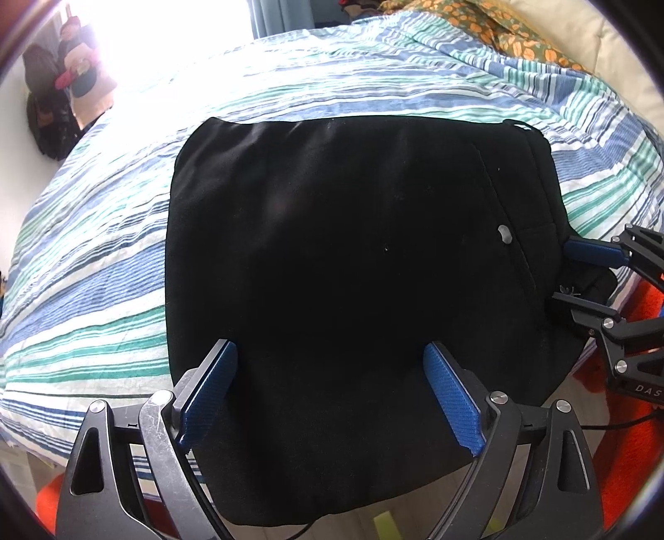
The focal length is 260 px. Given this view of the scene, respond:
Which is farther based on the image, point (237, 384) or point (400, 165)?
point (400, 165)

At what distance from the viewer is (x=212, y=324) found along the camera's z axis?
0.126 metres

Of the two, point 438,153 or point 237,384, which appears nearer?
point 237,384

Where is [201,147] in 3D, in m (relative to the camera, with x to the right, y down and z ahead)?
(-0.105, -0.105, 0.174)

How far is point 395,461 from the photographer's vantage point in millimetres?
95

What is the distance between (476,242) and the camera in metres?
0.139

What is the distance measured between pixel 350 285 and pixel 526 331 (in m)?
0.111

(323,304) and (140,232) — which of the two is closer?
(323,304)

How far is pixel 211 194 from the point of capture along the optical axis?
15.3cm

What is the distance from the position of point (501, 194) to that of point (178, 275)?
0.226m

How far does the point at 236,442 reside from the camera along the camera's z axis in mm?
100

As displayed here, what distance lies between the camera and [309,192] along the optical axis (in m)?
0.149

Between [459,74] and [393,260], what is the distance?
2.154 feet

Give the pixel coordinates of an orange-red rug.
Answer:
(621,415)

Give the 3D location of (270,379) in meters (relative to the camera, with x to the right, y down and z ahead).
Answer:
(-0.028, 0.052, 0.116)

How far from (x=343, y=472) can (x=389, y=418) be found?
1.39 inches

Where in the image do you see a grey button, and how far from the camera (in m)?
(504, 233), 0.139 m

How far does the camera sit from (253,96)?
1.266 ft

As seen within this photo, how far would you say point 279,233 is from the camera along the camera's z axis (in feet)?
0.468
